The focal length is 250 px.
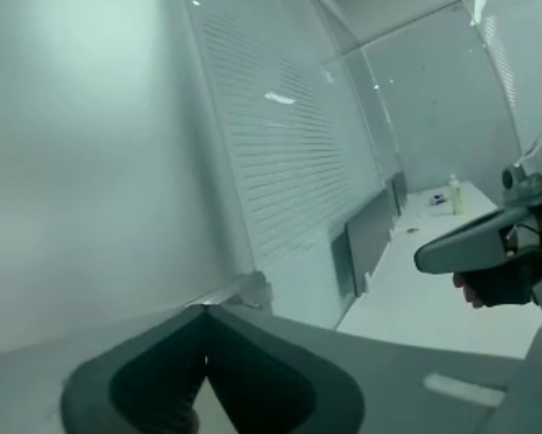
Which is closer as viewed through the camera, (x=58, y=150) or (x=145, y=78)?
(x=58, y=150)

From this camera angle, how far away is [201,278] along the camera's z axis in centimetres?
34.7

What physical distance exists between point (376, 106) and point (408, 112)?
476 mm

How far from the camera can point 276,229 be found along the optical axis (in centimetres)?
52.4

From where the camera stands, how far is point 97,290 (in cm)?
22.3

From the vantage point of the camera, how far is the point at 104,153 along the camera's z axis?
0.241 metres

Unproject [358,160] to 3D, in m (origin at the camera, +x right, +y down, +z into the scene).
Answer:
(0.411, -0.252, 1.137)

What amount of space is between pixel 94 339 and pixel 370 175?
1303 mm

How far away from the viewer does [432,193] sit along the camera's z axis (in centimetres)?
204.3

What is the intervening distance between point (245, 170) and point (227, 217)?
109 mm

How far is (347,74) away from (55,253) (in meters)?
1.603

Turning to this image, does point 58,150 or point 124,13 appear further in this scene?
point 124,13

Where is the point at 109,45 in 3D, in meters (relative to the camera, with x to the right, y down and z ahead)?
(-0.217, -0.242, 0.245)

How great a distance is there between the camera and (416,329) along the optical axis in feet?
1.828

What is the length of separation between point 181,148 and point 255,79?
1.056ft

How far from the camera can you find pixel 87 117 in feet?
0.732

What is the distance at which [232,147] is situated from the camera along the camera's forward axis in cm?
44.0

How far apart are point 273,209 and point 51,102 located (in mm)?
432

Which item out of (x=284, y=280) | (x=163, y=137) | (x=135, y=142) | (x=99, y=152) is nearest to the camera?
(x=99, y=152)

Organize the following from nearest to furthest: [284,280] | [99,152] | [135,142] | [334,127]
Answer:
[99,152]
[135,142]
[284,280]
[334,127]

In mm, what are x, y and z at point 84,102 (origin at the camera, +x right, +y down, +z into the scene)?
(-219, -136, 219)

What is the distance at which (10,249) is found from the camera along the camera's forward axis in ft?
0.496

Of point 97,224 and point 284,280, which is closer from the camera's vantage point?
point 97,224
